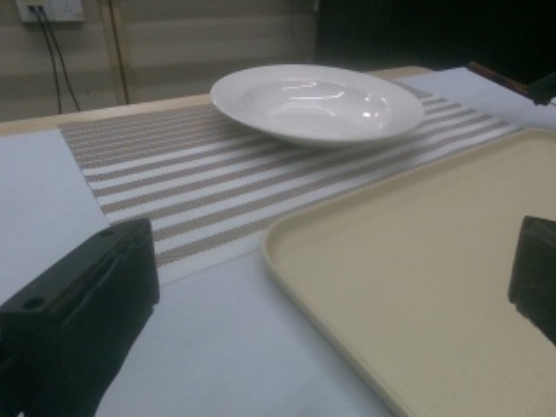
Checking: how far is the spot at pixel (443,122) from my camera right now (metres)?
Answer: 0.430m.
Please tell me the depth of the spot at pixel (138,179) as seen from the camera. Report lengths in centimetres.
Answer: 29.2cm.
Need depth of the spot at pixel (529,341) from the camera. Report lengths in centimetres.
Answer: 18.3cm.
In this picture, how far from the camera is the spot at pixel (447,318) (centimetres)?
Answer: 19.2cm.
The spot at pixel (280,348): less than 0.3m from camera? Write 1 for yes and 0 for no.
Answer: 1
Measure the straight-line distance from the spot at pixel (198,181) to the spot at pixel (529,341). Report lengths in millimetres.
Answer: 234mm.
